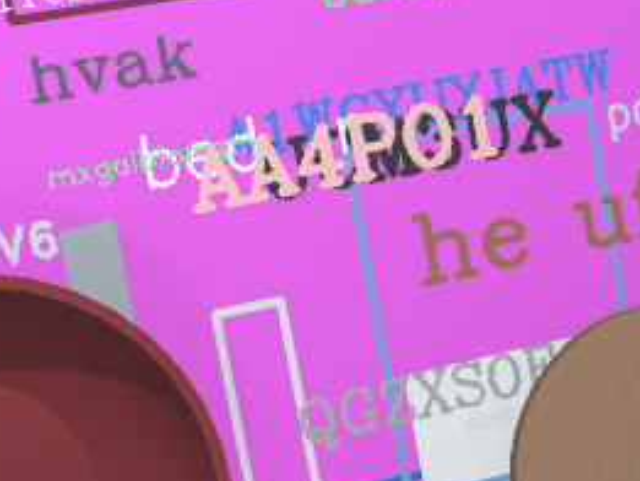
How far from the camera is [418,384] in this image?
38.2 centimetres

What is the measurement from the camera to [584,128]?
39.8 cm

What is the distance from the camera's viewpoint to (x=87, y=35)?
1.177 feet

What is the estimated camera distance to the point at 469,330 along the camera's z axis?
38.7cm

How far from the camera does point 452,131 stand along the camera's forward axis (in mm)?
386
